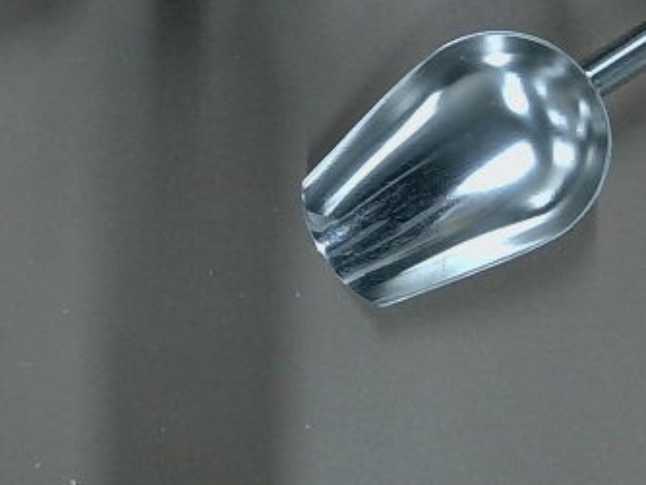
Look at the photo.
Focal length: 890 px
Query: What's the camera's distance to the spot at pixel (45, 451)?
[A] 14 cm
[B] 25 cm
[C] 81 cm
[D] 45 cm
Result: D
Query: What's the camera's distance to the spot at pixel (550, 416)?
[A] 82 cm
[B] 43 cm
Result: B
Query: What's the camera's distance to the spot at pixel (242, 232)?
[A] 44 cm
[B] 79 cm
Result: A
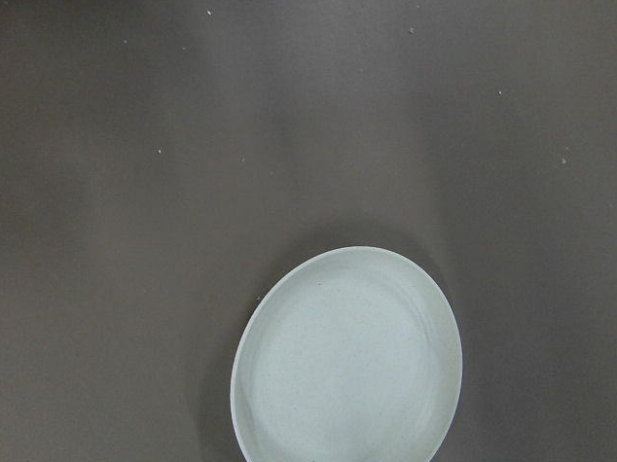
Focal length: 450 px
Query: What's the camera's distance to the spot at pixel (245, 360)?
[A] 7 cm
[B] 32 cm
[C] 12 cm
[D] 19 cm
Result: B
Query: What's the camera's distance to the spot at pixel (242, 324)?
[A] 34 cm
[B] 57 cm
[C] 96 cm
[D] 161 cm
Result: A
Query: What's the camera's distance to the spot at pixel (163, 32)?
[A] 18 cm
[B] 32 cm
Result: B
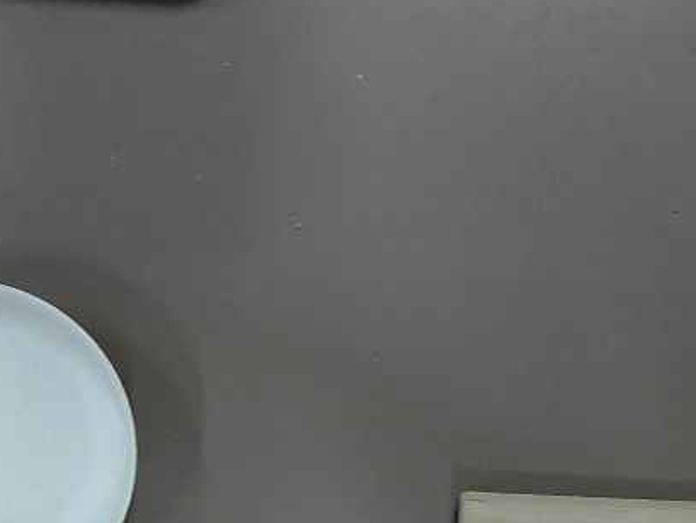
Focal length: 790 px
Query: What's the camera's distance to the spot at pixel (307, 137)?
[A] 48 cm
[B] 23 cm
Result: A
Query: What's the camera's distance to the spot at pixel (174, 307)?
[A] 74 cm
[B] 116 cm
[C] 48 cm
[D] 31 cm
Result: C
Query: What's the camera's distance to the spot at pixel (438, 472)?
[A] 100 cm
[B] 47 cm
Result: B
